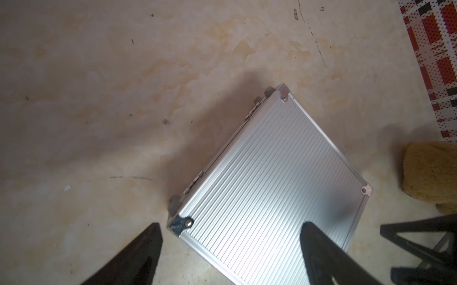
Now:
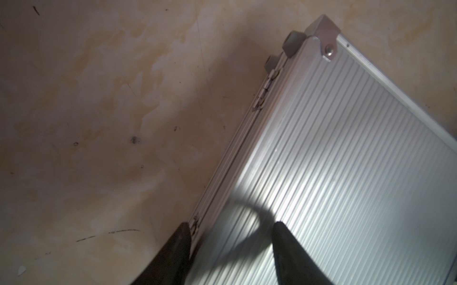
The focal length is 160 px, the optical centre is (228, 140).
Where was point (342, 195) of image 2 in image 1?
[281, 167]
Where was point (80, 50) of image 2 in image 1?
[149, 65]
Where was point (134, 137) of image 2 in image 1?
[166, 120]
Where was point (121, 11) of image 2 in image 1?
[177, 53]
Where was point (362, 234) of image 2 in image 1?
[291, 194]
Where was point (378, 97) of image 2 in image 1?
[303, 122]
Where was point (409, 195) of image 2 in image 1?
[319, 179]
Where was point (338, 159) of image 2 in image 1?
[280, 147]
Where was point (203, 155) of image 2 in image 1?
[205, 142]
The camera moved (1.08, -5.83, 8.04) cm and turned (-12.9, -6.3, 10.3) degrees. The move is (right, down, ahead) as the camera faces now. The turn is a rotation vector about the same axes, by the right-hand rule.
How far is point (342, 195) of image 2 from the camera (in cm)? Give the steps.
In image 1: (281, 167)
Lens distortion: small
With the camera's turn undone = (281, 167) rotated by (12.9, 6.3, -10.3) degrees = (302, 119)
Shift in y = 119 - 195 = -76 px
Pixels from centre = 119 - 140 = -21 px
Depth = (focal length · move down - pixels from centre · move ahead) / shift = (160 · (-5.83) - (-21) · 8.04) / (-76) = (-932.8 - (-168.84)) / (-76) = -763.96 / (-76) = 10.1 cm
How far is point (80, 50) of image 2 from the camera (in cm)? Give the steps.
In image 1: (149, 65)
Lens distortion: small
With the camera's turn undone = (149, 65) rotated by (12.9, 6.3, -10.3) degrees = (145, 37)
Shift in x = 145 - 80 = 65 px
Pixels from centre = 145 - 228 = -83 px
Depth = (focal length · move right - pixels from centre · move ahead) / shift = (160 · 1.08 - (-83) · 8.04) / 65 = (172.8 - (-667.32)) / 65 = 840.12 / 65 = 12.9 cm
